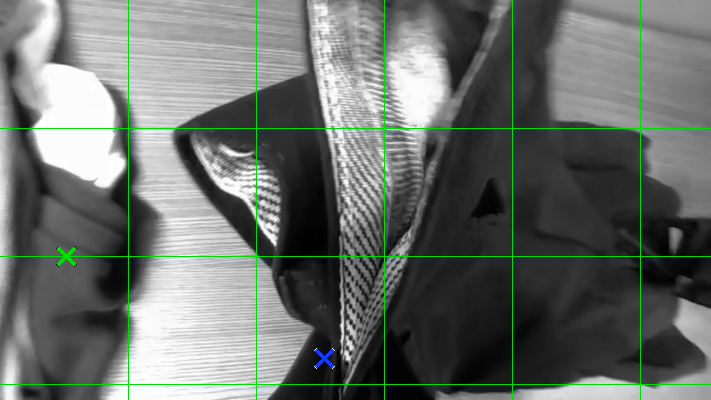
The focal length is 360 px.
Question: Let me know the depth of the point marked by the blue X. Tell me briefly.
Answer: About 6.8 centimeters from the camera.

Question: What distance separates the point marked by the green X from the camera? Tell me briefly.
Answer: I'd estimate 21.1 centimeters.

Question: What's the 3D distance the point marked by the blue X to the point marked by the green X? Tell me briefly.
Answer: About 21.9 centimeters, straight-line.

